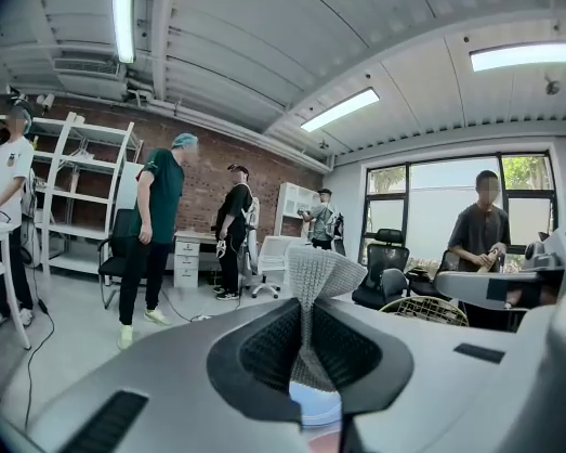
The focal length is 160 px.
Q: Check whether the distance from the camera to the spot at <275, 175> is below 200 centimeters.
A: no
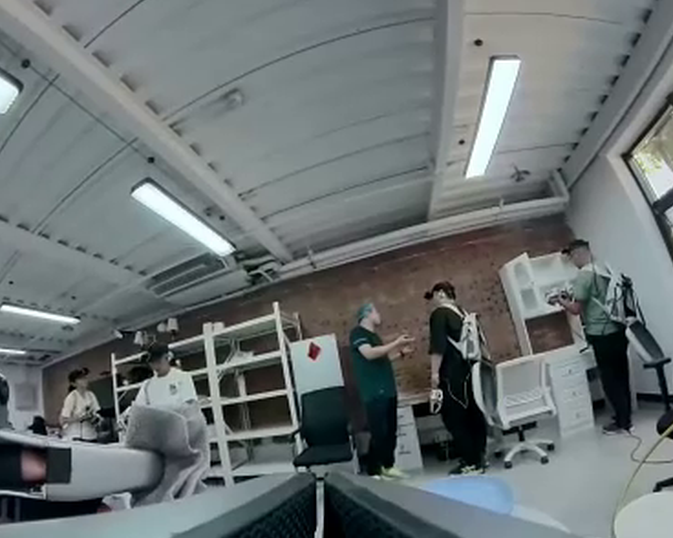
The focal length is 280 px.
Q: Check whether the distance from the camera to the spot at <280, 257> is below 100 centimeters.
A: no
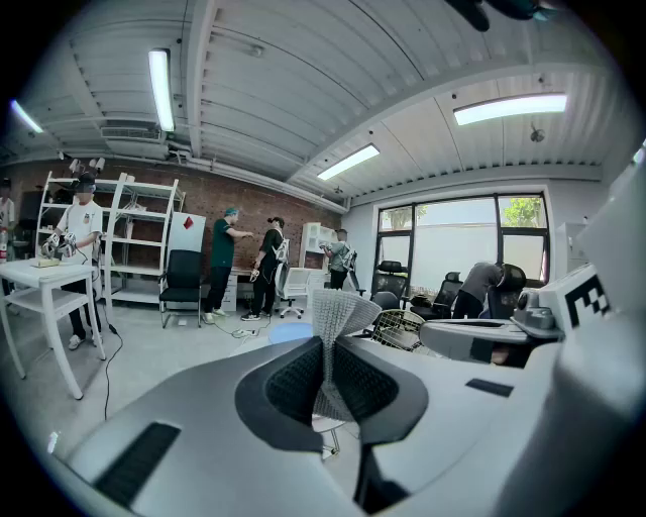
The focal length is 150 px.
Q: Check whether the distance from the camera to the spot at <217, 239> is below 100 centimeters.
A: no
